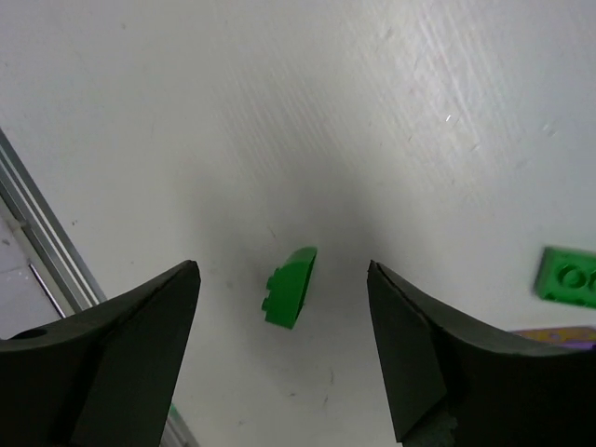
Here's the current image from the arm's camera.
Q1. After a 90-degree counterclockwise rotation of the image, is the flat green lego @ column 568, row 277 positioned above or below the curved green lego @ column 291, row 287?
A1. above

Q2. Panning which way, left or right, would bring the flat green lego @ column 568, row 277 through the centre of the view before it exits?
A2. right

